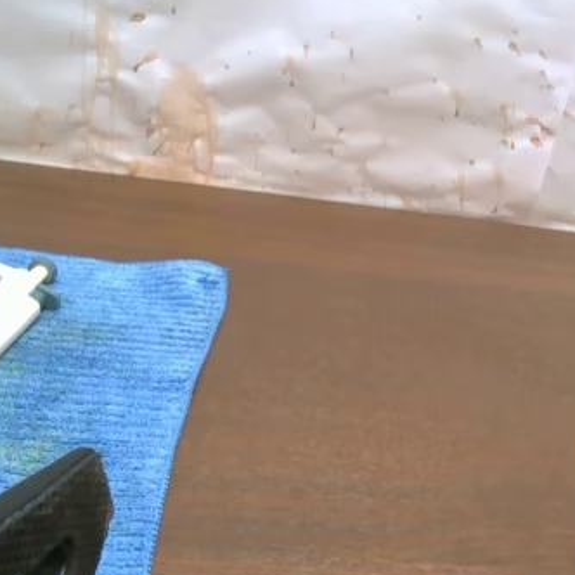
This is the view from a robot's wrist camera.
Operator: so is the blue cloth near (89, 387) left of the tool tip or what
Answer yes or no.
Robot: Yes.
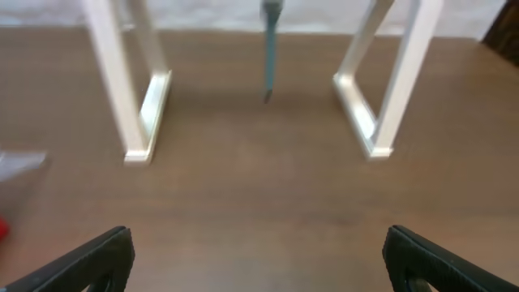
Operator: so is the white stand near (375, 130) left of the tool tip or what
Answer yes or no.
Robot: No.
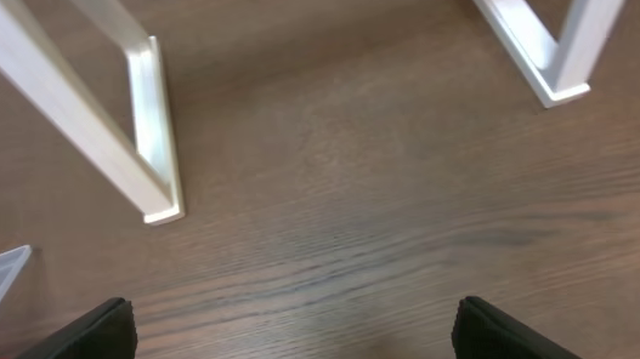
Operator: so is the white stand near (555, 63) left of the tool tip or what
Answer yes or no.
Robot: No.
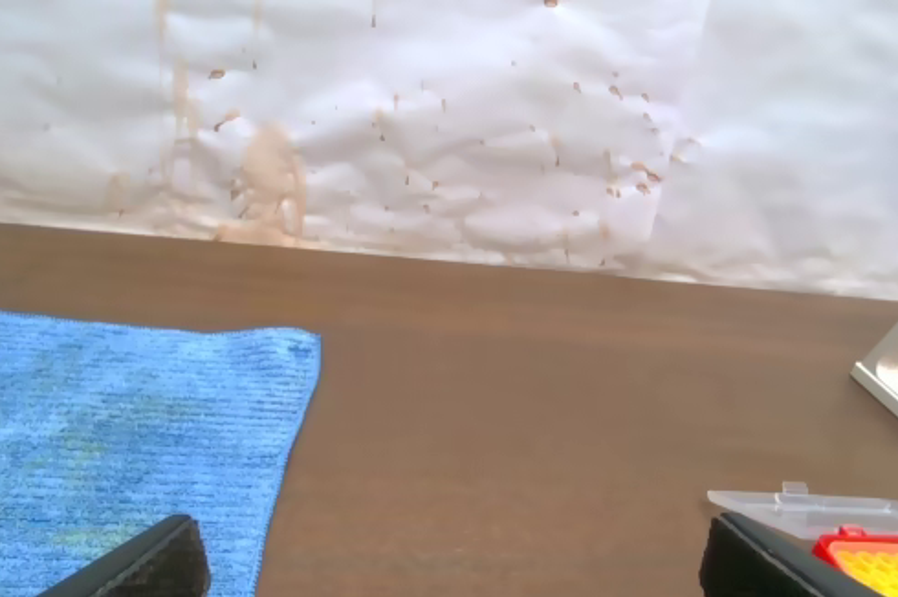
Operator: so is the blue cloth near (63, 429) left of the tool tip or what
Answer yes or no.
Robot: Yes.
